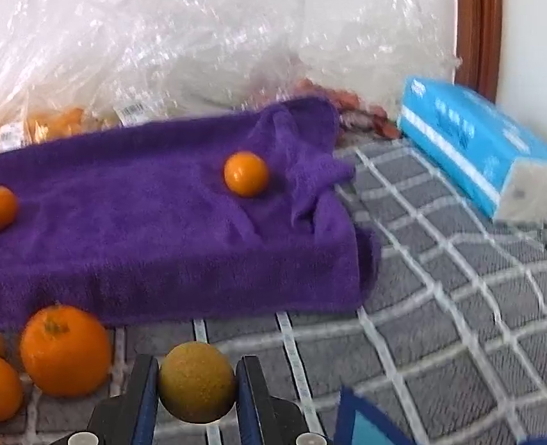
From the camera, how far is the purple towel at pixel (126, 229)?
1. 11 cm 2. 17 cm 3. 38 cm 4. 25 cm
4
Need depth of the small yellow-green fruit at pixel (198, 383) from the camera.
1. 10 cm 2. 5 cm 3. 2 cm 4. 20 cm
1
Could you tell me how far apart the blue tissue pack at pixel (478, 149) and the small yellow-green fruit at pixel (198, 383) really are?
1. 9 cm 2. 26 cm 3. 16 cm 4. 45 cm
2
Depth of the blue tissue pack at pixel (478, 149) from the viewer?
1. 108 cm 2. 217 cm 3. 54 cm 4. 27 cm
4
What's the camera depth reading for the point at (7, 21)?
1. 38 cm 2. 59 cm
1
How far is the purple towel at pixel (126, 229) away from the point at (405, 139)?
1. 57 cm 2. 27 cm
2
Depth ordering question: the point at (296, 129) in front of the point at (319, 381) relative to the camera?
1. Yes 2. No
2
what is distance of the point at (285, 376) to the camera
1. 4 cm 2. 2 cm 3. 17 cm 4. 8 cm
3
